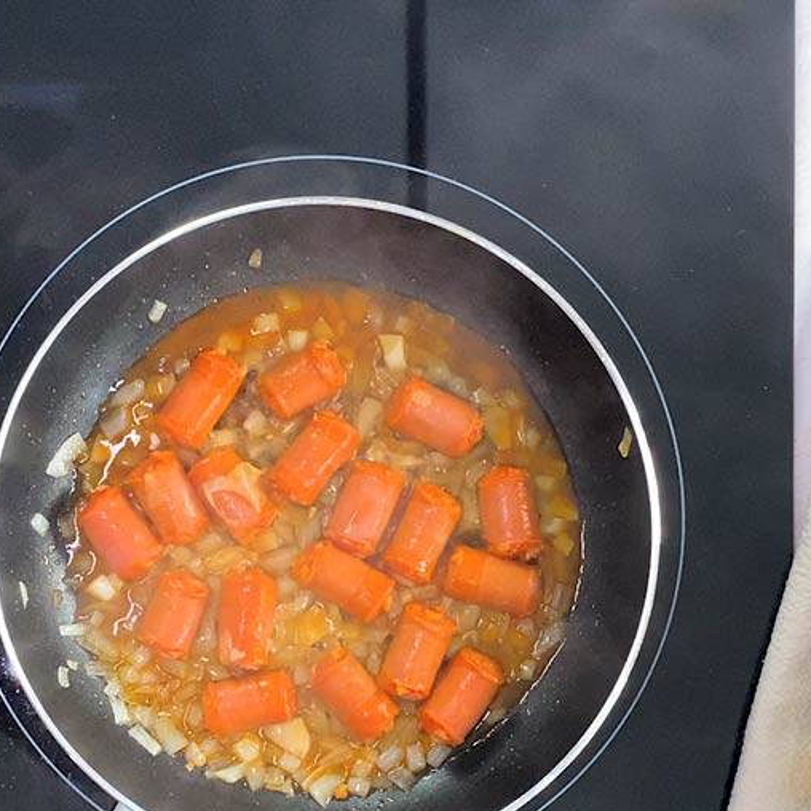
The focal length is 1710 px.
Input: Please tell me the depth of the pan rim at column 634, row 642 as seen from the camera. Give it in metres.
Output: 0.649 m.
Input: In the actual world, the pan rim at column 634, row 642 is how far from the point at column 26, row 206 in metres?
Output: 0.290 m.
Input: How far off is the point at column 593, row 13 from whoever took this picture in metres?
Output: 0.685 m.
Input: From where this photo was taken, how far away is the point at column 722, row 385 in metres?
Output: 0.681 m.
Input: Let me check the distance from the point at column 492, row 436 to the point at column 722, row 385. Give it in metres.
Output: 0.094 m.
